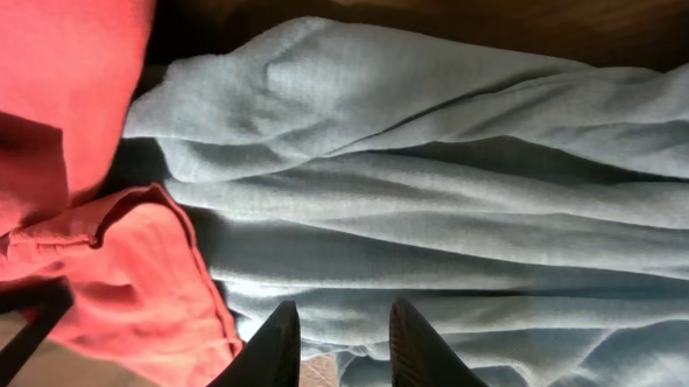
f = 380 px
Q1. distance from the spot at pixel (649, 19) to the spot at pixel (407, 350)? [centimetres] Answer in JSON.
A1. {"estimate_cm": 13.1}

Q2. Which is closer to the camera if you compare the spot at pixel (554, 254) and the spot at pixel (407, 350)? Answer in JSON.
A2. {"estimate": "spot at pixel (407, 350)"}

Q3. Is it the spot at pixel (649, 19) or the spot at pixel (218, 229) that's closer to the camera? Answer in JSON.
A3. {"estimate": "spot at pixel (649, 19)"}

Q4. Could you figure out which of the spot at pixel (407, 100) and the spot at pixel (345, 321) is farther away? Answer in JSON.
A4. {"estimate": "spot at pixel (345, 321)"}

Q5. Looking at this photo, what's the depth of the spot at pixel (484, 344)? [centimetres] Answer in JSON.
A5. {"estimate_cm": 16.8}

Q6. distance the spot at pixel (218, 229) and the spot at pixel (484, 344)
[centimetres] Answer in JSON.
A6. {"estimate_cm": 13.0}

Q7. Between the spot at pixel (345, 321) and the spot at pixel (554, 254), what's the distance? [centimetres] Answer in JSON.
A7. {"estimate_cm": 9.2}

